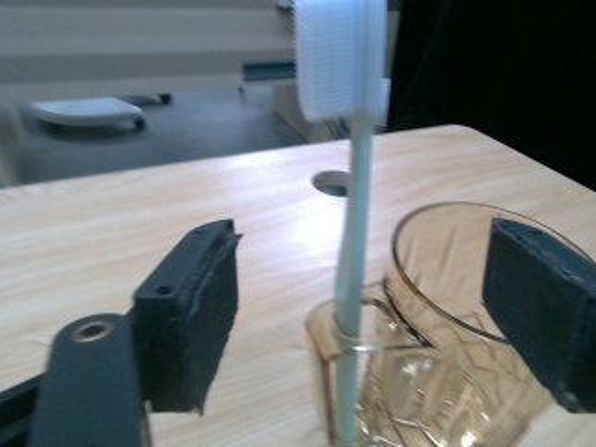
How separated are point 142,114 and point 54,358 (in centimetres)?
229.3

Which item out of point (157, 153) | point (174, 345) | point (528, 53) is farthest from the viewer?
point (157, 153)

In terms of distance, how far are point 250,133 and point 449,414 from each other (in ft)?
6.454

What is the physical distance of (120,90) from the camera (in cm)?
137.5

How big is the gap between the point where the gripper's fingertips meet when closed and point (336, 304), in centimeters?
2.7

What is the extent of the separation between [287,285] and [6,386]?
0.157m

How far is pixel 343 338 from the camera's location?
0.426 feet

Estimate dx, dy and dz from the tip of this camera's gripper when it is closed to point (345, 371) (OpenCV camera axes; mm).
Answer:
(0, 41, 19)

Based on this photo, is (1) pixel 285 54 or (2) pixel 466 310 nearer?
(2) pixel 466 310

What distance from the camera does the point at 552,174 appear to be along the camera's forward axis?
43.3 cm

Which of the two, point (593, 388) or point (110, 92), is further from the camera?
point (110, 92)

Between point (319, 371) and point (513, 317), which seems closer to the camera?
point (513, 317)

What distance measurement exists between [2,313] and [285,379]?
0.169m

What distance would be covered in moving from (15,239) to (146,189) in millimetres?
103

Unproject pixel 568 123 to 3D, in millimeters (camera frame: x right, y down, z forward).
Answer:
(803, -295, 1148)

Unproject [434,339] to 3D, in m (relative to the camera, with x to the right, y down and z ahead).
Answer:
(0.044, 0.037, 0.126)

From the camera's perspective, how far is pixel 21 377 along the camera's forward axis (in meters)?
0.208

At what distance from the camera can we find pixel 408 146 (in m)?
0.472

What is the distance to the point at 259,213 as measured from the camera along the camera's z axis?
341 millimetres

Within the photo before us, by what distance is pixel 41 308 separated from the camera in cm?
24.5

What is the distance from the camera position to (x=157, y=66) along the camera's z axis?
137.6cm

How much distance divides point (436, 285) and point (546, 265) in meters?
0.121

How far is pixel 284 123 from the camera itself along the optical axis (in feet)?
7.065

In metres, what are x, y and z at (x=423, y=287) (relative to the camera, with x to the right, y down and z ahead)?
(0.061, 0.031, 0.193)

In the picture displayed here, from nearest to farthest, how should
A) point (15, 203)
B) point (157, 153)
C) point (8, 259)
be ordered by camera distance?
1. point (8, 259)
2. point (15, 203)
3. point (157, 153)

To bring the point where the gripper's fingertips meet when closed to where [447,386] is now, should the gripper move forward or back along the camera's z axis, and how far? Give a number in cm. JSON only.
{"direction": "forward", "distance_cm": 2.2}

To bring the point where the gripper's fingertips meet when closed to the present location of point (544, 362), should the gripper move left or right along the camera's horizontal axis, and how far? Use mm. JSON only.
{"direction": "right", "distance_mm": 33}
